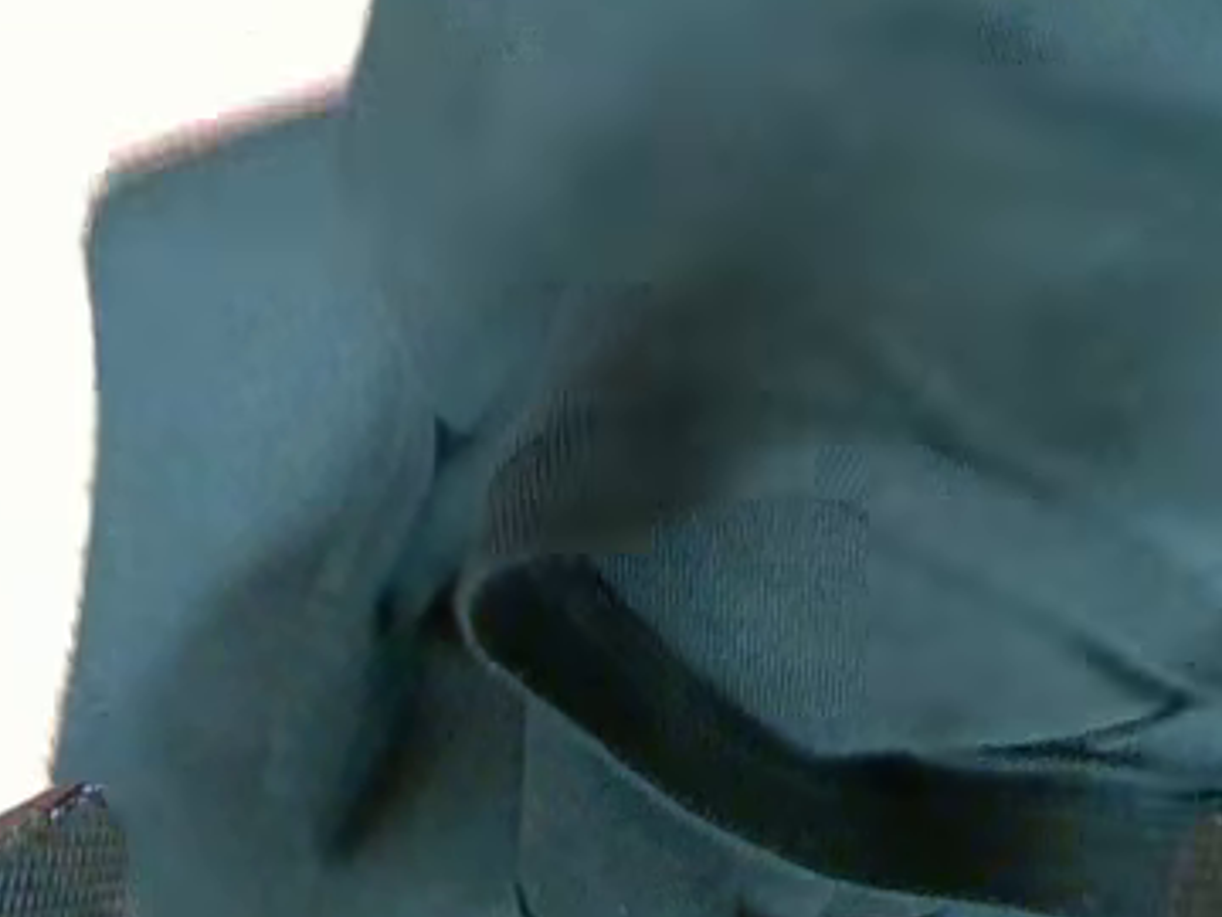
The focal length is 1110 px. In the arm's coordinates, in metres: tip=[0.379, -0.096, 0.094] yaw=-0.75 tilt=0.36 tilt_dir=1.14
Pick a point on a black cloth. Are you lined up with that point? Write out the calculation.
Black cloth: at (948, 344)
Going straight down, the gripper lands at: (718, 601)
Offset right in the picture ≈ 0.037 m
Offset up in the picture ≈ 0.043 m
Picture right, in the arm's axes = (cos(yaw), sin(yaw)) = (cos(-0.75), sin(-0.75)) = (0.732, -0.682)
Picture up, in the arm's axes = (-sin(yaw), cos(yaw)) = (0.682, 0.732)
Move = offset right · picture right + offset up · picture up = 0.037 · (0.732, -0.682) + 0.043 · (0.682, 0.732) = (0.056, 0.006) m
Goal = tip + move = (0.379, -0.096) + (0.056, 0.006) = (0.435, -0.090) m
Distance to move = √(0.056² + 0.006²) = 0.056 m
Lined up (within 0.02 m)? 0.056 ≥ 0.02, so no
